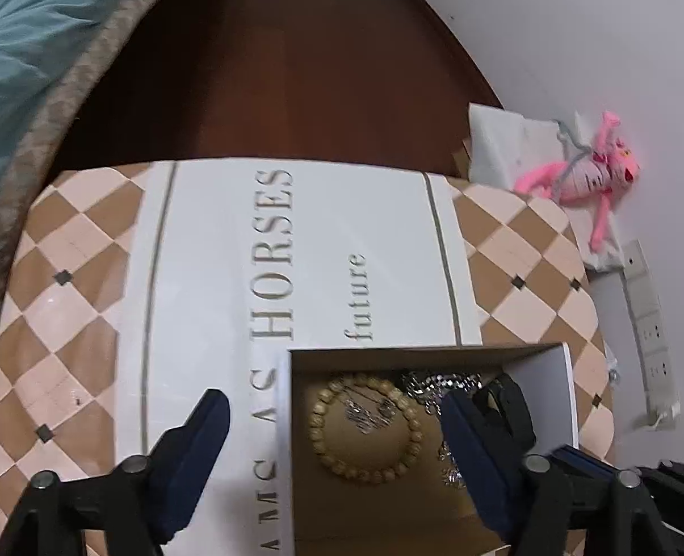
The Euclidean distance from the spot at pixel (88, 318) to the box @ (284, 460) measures 18 cm.
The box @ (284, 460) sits 14 cm from the camera.
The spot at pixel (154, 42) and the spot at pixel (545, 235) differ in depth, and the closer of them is the spot at pixel (545, 235).
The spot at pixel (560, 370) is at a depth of 19 cm.
